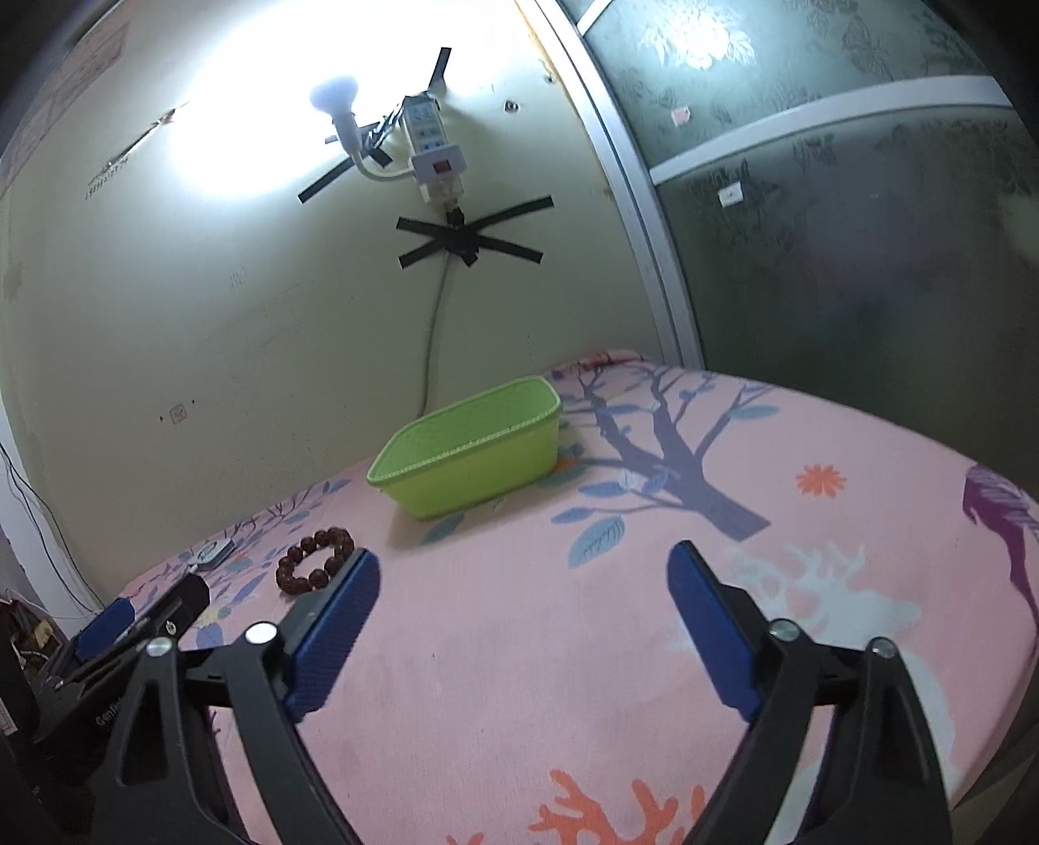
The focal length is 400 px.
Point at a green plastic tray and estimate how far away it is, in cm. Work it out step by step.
Location: (474, 450)
Edge pixels: (379, 487), (558, 417)
Span in pixels = sqrt((558 - 379)^2 + (487 - 417)^2) = 192 px
Real span: about 15.1 cm
Distance from the camera = focal length * real span / span in pixels = 400 * 15.1 / 192 = 31.5 cm
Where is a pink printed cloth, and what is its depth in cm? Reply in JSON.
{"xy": [525, 691], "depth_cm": 15.4}
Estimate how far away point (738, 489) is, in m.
0.22
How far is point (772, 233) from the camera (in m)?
0.32
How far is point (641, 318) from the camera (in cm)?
59.9
